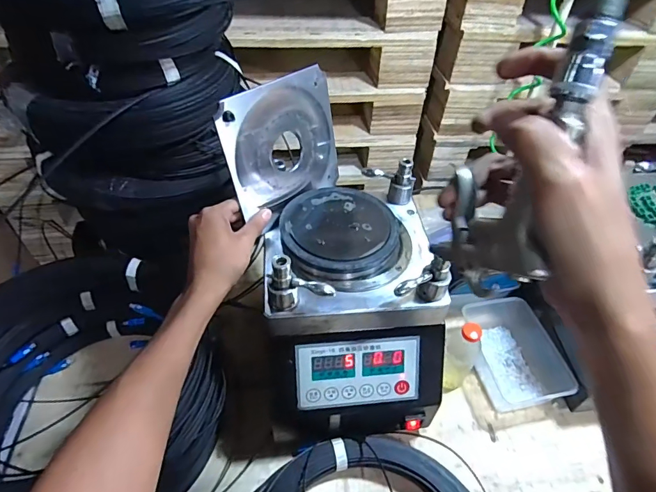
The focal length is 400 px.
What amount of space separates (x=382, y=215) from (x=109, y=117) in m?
0.37

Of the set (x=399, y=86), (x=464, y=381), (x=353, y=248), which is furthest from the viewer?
(x=399, y=86)

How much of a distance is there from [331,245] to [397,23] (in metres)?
0.57

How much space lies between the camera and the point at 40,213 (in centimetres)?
104.5

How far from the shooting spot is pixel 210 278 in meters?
0.43

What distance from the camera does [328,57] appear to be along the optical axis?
973 millimetres

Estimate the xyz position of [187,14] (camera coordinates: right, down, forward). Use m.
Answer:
(-0.178, -0.295, 0.523)

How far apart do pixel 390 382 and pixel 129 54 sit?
523 millimetres

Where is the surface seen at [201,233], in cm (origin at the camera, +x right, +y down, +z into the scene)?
(-13.9, -1.4, 45.3)

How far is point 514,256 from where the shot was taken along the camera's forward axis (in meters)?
0.23

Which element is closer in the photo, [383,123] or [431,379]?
[431,379]

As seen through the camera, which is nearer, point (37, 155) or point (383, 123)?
point (37, 155)

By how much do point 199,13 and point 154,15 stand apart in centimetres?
7.1

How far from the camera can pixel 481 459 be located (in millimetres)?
571

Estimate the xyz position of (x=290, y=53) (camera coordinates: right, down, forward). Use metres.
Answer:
(-0.088, -0.465, 0.983)

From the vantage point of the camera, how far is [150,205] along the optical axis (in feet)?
2.09

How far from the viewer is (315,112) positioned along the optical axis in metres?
0.53

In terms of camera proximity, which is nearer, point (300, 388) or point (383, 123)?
point (300, 388)

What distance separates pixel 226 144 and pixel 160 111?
19.3 centimetres

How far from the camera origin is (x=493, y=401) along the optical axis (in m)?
0.63

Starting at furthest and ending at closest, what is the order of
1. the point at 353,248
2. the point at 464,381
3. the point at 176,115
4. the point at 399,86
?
the point at 399,86
the point at 464,381
the point at 176,115
the point at 353,248

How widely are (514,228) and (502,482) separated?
486mm

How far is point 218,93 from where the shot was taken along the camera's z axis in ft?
2.03
